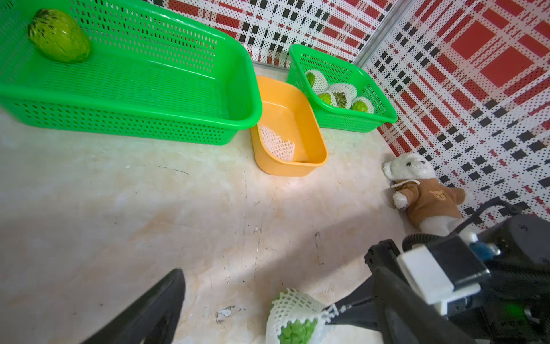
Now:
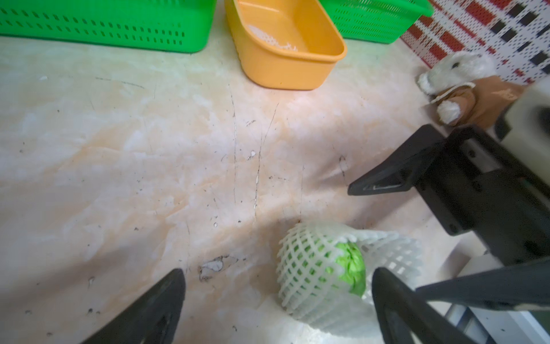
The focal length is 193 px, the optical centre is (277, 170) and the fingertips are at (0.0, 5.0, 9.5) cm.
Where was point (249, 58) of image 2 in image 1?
[260, 156]
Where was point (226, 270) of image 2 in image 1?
[233, 316]
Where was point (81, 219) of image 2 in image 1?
[148, 274]
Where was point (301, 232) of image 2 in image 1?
[285, 303]
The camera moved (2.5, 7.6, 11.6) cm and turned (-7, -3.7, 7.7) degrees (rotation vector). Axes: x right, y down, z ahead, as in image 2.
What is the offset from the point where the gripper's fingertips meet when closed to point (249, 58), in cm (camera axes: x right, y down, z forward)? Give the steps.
Match in image 1: (260, 156)
Lens distortion: small, but non-square pixels can throw off triangulation
Depth by eye ≈ 25.9 cm
Right of the camera ≈ -3.8 cm
Down from the camera ≈ -14.0 cm
From the fingertips = (right, down, depth) − fingertips = (-3.8, -14.0, 25.9) − (0.0, 5.0, 9.5) = (-3.8, -19.0, 16.4) cm
Between the fingers? no
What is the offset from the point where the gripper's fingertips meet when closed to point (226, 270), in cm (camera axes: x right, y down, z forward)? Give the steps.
Match in image 1: (233, 316)
Lens distortion: small
Without the rotation = (233, 316) rotated by (7, 3.7, -7.7) degrees = (265, 284)
Shift in x = 265 − 226 = 39 px
Pixels from centre = 265 − 277 = -12 px
Depth = (focal length × move right − pixels from centre × move ahead) ÷ shift = (193 × 2.5 − (-12) × 11.6) ÷ 39 = (482.5 − (-139.2)) ÷ 39 = 621.7 ÷ 39 = 15.9 cm
Right of the camera ≈ -4.2 cm
Down from the camera ≈ 7.7 cm
From the fingertips = (right, down, depth) − fingertips = (-4.2, 7.7, 15.9) − (0.0, 5.0, 9.5) = (-4.2, 2.7, 6.4) cm
Between the fingers? no
